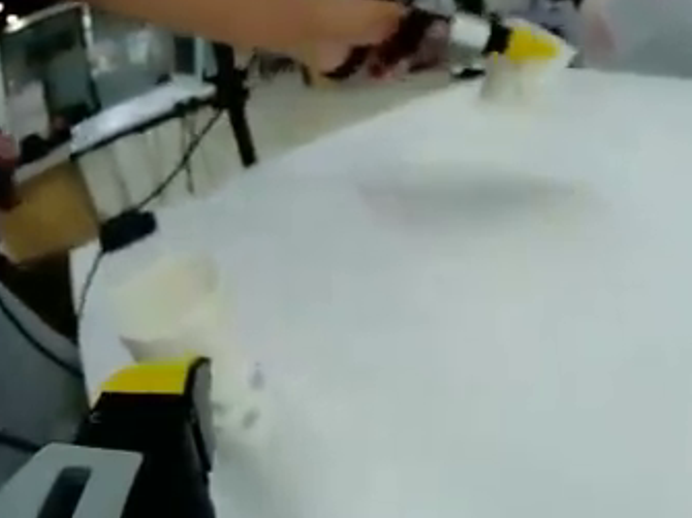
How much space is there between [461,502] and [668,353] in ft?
0.540

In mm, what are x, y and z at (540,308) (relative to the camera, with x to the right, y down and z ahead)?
(142, 41, 306)

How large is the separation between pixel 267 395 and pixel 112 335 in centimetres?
20.7

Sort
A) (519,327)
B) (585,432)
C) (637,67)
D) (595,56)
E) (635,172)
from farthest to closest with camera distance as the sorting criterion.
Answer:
(595,56)
(637,67)
(635,172)
(519,327)
(585,432)

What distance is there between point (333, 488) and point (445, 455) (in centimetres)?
6.6

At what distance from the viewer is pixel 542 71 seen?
0.319 meters

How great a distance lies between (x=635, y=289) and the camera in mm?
286

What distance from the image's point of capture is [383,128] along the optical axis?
79.2cm

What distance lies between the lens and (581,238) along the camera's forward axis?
0.363 m

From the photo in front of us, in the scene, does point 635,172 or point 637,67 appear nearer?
point 635,172

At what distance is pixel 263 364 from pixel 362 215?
0.770ft

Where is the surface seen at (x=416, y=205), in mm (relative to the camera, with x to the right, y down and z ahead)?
(81, -62, 499)

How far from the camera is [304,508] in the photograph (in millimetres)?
219

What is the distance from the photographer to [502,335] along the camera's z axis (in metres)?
0.294

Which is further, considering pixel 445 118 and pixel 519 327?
pixel 445 118

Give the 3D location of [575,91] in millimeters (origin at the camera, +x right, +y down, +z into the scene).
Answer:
(477, -347, 782)

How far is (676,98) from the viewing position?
25.24 inches

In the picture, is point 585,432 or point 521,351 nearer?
point 585,432

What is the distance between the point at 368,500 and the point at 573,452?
0.113 m

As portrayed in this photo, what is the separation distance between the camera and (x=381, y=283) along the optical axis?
15.18 inches

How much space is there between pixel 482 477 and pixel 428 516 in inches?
1.44

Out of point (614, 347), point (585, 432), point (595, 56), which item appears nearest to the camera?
point (585, 432)

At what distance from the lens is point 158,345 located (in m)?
0.203
